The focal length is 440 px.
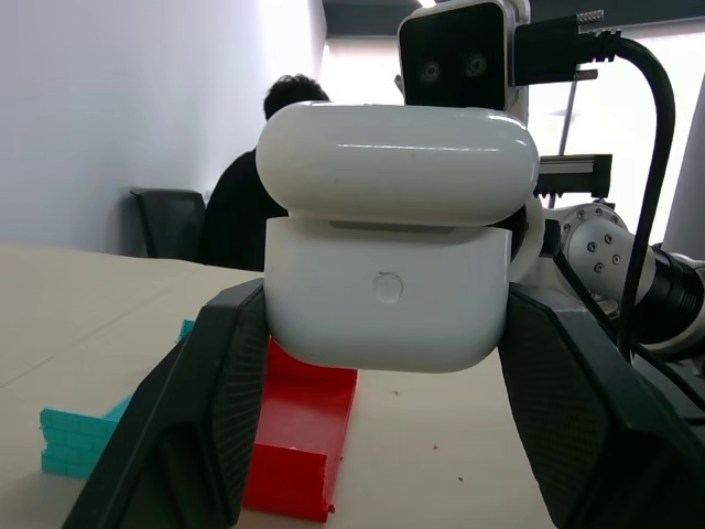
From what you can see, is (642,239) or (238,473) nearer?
(238,473)

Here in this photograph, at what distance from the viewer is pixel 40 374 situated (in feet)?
1.071

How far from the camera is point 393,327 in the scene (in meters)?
0.085

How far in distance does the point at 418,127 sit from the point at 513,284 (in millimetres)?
41

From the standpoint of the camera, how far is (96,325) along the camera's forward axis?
428 millimetres

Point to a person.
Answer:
(249,209)

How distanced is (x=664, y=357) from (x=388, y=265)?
277mm

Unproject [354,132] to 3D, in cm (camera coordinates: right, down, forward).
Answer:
(0.0, -2.3, 7.6)

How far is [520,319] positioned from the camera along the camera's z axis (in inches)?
3.37

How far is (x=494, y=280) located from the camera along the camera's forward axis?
0.281ft

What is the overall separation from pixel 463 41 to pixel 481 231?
10.6 cm

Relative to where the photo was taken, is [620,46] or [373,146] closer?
[373,146]

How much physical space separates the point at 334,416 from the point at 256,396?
24.6cm

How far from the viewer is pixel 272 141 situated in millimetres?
78

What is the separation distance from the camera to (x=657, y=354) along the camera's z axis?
27.4 cm

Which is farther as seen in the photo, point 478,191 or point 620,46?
point 620,46

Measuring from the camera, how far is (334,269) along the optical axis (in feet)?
0.282

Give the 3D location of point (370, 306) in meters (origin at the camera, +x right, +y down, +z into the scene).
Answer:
(0.004, 0.008, 0.086)
